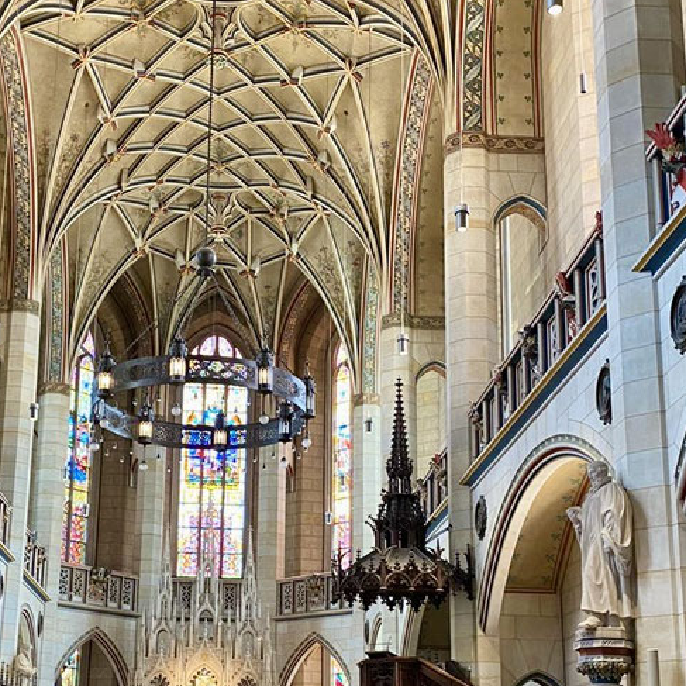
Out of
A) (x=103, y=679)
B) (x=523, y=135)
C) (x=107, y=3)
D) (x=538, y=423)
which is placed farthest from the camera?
(x=103, y=679)

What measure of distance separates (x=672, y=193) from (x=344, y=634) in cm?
2090

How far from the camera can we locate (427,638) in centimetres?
2165

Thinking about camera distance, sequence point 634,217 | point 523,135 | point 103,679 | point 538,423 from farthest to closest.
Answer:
point 103,679, point 523,135, point 538,423, point 634,217

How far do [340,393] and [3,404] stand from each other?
10589mm

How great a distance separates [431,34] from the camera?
20338 mm

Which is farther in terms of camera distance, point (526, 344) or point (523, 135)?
point (523, 135)

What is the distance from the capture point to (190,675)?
98.3ft

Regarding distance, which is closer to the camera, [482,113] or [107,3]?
[482,113]

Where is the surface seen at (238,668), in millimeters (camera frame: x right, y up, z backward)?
(-2406, -7514, -29960)

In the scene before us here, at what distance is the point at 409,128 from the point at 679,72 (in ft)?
42.9

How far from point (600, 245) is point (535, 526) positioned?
4.91m

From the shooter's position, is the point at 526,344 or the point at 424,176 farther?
the point at 424,176

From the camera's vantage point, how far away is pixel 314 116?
2643 cm

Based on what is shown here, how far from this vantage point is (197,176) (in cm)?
2957

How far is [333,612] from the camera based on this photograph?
30.4 m

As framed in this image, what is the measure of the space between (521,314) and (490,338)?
63.4 inches

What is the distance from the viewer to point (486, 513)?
17.3 m

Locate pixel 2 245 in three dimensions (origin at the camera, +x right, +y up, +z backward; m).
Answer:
(-6.69, 1.91, -25.39)

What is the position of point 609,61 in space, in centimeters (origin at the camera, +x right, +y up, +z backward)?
(237, 251, -1184)

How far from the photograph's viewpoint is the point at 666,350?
10.6 m

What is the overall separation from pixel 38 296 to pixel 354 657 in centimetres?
1092

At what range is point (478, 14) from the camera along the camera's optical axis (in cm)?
1935
